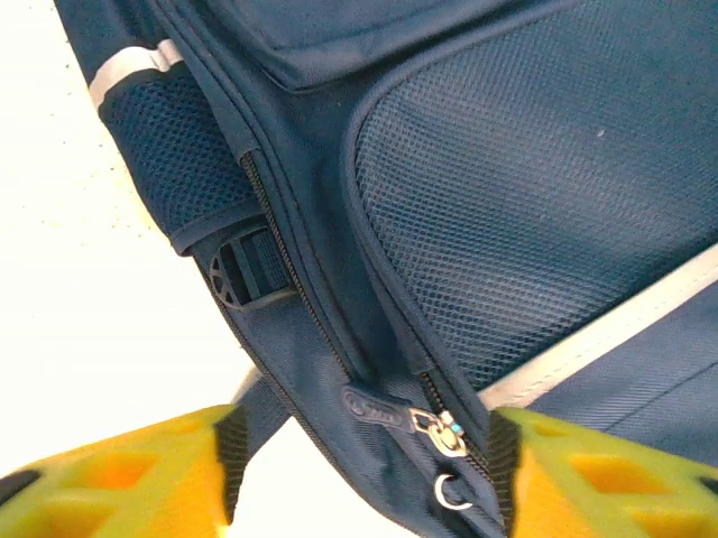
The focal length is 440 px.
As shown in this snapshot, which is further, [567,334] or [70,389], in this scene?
[70,389]

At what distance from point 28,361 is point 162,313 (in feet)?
0.205

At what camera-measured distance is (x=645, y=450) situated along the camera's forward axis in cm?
7.0

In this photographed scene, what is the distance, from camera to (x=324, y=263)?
0.147 metres

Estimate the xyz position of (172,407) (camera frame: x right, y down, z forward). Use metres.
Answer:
(-0.091, 0.068, 0.212)

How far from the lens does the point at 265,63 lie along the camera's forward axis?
153mm

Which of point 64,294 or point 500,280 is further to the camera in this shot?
point 64,294

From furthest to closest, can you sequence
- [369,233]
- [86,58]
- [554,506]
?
[86,58]
[369,233]
[554,506]

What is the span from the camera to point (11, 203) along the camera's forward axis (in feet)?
0.680

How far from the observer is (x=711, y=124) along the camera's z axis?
0.512 ft

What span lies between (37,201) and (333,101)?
0.158 m

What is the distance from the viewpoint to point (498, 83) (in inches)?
5.69

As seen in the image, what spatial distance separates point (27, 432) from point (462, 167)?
22.4cm

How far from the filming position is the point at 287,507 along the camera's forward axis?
0.219m

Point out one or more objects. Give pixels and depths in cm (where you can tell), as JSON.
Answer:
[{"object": "mesh pocket", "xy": [526, 203]}, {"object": "black buckle", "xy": [231, 276], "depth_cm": 17.4}]

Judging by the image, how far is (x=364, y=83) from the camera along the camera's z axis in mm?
157

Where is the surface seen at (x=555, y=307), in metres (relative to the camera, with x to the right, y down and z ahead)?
(0.059, 0.012, 0.130)

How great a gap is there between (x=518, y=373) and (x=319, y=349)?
78 millimetres
